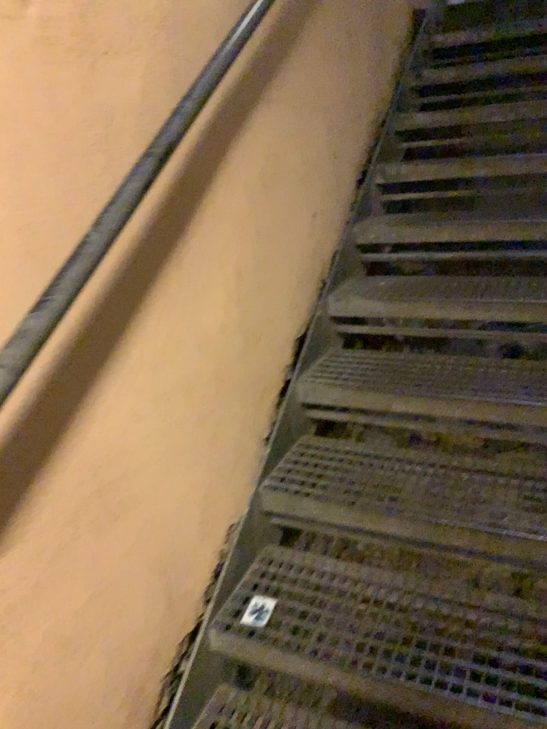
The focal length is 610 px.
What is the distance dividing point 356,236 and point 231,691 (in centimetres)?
142

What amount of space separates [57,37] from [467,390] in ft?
4.09

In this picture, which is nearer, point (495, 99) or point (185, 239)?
point (185, 239)

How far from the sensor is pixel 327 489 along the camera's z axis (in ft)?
4.96

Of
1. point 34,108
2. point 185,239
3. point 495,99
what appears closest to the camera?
point 34,108

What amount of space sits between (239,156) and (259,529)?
2.98ft

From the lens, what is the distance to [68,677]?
39.8 inches

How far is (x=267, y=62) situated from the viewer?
1602 mm

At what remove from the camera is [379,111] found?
256 cm

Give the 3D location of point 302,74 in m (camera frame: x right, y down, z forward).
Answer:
(0.09, -0.84, 1.82)

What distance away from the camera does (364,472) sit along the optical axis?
5.15 ft

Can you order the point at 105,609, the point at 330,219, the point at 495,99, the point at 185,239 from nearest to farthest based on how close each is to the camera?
1. the point at 105,609
2. the point at 185,239
3. the point at 330,219
4. the point at 495,99

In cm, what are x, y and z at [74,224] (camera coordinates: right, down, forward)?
(-32, -21, 98)

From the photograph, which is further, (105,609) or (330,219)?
(330,219)

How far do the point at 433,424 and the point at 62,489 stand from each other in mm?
968

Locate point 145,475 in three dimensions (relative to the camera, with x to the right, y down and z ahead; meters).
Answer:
(-0.24, 0.23, 1.17)

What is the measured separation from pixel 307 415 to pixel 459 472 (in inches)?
17.3

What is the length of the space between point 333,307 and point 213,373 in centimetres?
56

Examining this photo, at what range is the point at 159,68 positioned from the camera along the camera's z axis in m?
1.19

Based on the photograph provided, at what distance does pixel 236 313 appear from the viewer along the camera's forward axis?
1.50 m

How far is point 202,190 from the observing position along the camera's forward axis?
4.37 feet

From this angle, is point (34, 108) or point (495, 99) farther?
point (495, 99)

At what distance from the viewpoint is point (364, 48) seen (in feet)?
7.70
